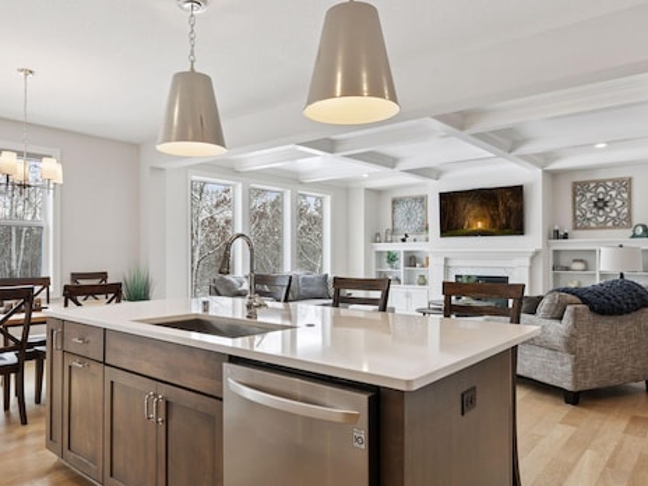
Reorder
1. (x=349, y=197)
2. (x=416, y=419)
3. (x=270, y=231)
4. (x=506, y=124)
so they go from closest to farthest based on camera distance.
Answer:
1. (x=416, y=419)
2. (x=506, y=124)
3. (x=270, y=231)
4. (x=349, y=197)

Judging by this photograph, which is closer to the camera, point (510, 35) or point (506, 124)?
point (510, 35)

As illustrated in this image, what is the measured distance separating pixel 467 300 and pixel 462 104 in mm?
3580

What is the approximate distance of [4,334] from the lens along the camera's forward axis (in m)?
3.09

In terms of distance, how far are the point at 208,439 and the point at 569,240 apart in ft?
23.3

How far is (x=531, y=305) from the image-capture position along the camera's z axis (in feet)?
14.7

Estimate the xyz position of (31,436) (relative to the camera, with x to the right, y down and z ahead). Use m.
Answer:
(-1.84, 1.22, 2.96)

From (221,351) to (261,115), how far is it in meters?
3.53

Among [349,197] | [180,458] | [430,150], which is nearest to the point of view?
[180,458]

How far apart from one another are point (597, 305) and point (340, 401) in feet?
10.9

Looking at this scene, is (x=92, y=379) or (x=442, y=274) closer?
(x=92, y=379)

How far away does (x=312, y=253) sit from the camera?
8.78m

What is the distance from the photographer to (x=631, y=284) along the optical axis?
4326 millimetres

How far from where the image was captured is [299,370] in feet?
4.89

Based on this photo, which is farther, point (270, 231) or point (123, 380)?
point (270, 231)

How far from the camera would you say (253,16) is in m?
2.97

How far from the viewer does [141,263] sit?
5.96 metres

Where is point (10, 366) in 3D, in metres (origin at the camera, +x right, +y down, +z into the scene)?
(-2.07, 0.81, 3.10)

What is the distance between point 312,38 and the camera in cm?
329

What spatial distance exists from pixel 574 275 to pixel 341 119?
690 centimetres

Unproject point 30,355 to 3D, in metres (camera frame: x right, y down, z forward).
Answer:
(-2.10, 0.80, 3.37)

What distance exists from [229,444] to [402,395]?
658 mm

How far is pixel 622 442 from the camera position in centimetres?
318
